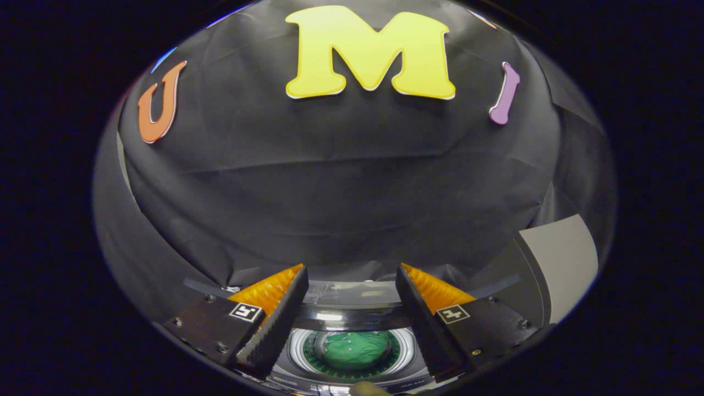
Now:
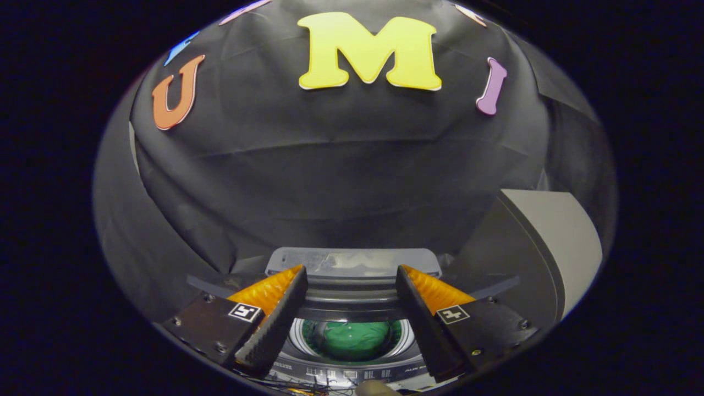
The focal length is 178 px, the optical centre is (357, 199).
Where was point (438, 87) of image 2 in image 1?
[451, 95]
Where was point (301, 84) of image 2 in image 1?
[289, 93]
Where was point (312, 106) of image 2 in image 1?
[303, 118]
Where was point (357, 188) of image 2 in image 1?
[356, 206]
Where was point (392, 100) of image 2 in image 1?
[397, 110]
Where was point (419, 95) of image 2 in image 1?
[429, 105]
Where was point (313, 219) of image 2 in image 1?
[310, 236]
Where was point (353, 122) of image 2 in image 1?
[352, 136]
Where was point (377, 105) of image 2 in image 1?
[380, 116]
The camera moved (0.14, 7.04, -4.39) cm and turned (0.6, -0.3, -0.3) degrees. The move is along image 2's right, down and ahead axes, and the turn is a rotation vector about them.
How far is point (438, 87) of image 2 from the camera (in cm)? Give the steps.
In image 1: (451, 95)
Lens distortion: too large to triangulate
Estimated depth ≈ 33.9 cm
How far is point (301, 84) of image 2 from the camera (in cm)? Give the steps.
In image 1: (289, 93)
Lens distortion: too large to triangulate
Estimated depth ≈ 32.2 cm
